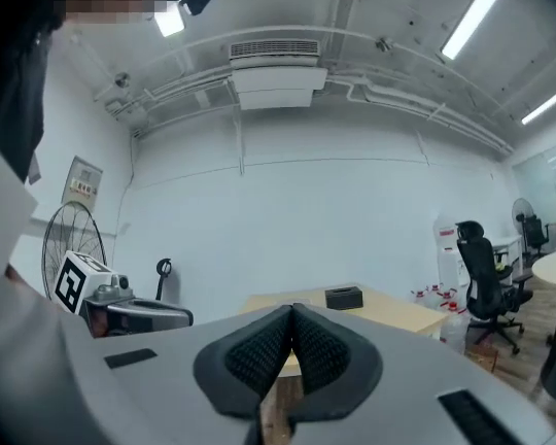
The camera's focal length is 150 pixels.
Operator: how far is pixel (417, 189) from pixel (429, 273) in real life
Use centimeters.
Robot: Around 107.9 centimeters, point to point.
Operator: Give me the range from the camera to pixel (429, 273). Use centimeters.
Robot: About 129.5 centimeters.
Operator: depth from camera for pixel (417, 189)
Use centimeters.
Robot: Depth: 152.1 centimeters.
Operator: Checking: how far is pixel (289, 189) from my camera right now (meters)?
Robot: The camera is 1.621 meters from pixel (289, 189).
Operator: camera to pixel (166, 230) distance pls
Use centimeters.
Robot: That's 163.4 centimeters.
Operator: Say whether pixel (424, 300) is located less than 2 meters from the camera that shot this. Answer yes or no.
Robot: Yes
